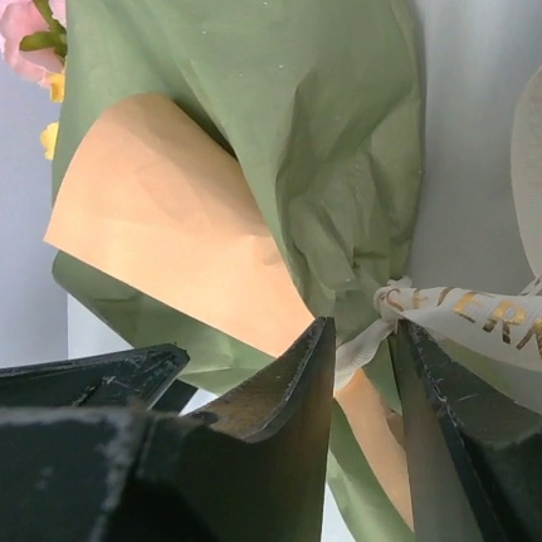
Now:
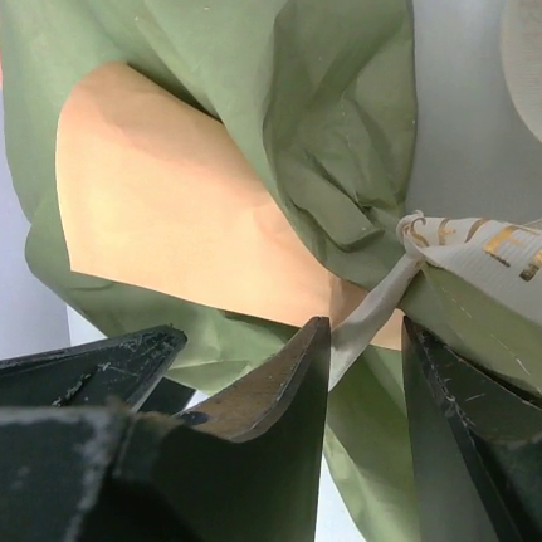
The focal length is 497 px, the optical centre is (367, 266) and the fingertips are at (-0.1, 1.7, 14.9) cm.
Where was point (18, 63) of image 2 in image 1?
[77, 88]
